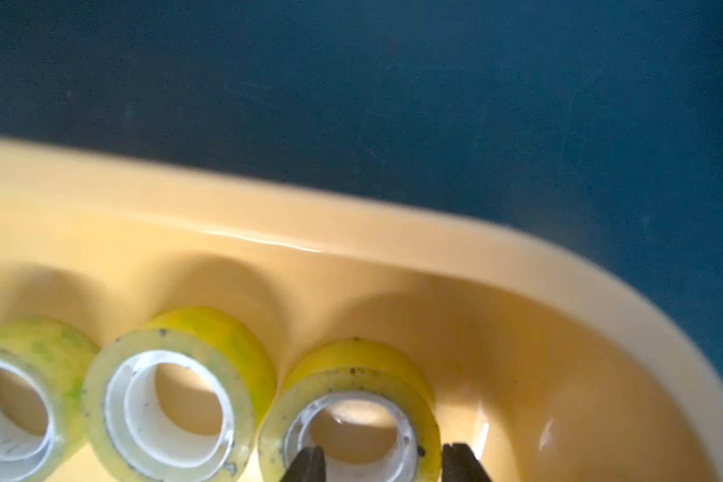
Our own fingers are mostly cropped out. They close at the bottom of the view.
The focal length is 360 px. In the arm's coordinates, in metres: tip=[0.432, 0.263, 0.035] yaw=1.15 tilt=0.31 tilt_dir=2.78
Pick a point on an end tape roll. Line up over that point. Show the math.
End tape roll: at (351, 436)
Going straight down, the gripper lands at: (375, 480)
Error right in the picture ≈ -0.007 m
Error up in the picture ≈ 0.004 m
Picture right, in the arm's axes = (cos(yaw), sin(yaw)) = (cos(1.15), sin(1.15)) = (0.408, 0.913)
Picture up, in the arm's axes = (-sin(yaw), cos(yaw)) = (-0.913, 0.408)
Move = error right × picture right + error up × picture up = -0.007 × (0.408, 0.913) + 0.004 × (-0.913, 0.408) = (-0.007, -0.005) m
Goal = tip + move = (0.432, 0.263) + (-0.007, -0.005) = (0.425, 0.258) m
Distance to move = √((-0.007)² + (-0.005)²) = 0.009 m
Lined up before moving (within 0.02 m)? 0.009 < 0.02, so yes
